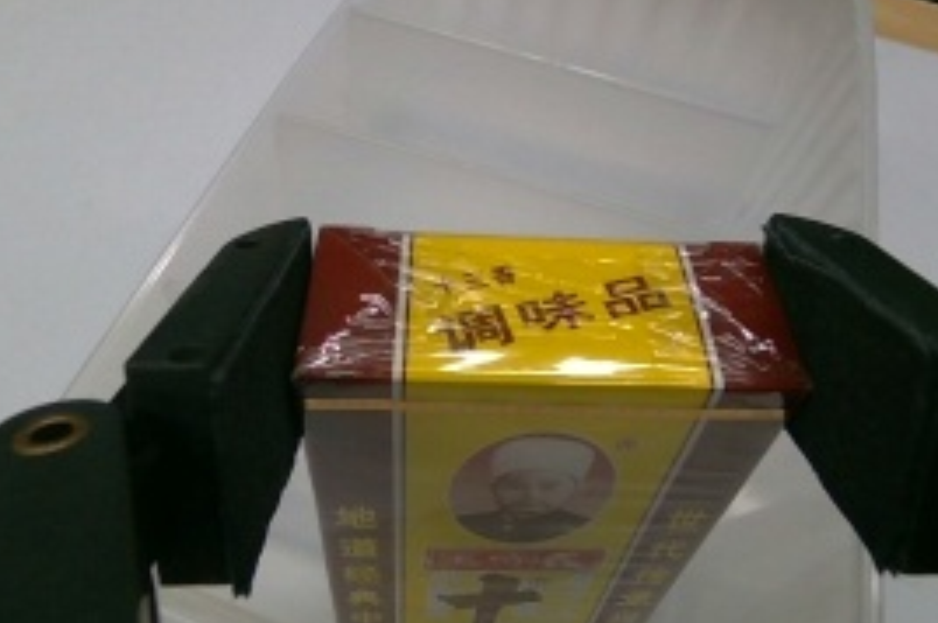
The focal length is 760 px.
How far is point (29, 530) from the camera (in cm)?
5.2
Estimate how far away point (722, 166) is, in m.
0.224
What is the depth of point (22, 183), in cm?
25.2
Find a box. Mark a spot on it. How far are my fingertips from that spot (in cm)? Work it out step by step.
Where the fingertips would meet: at (534, 260), depth ≈ 11.2 cm
Box: at (551, 383), depth ≈ 7.4 cm
Forward = object depth - fingertip depth = 7.4 - 11.2 = -3.8 cm
Right of the fingertips ≈ -0.1 cm
Down from the fingertips ≈ 1.0 cm
Distance = √(forward² + right² + down²) = √((-3.8)² + (-0.1)² + 1.0²) = 3.9 cm
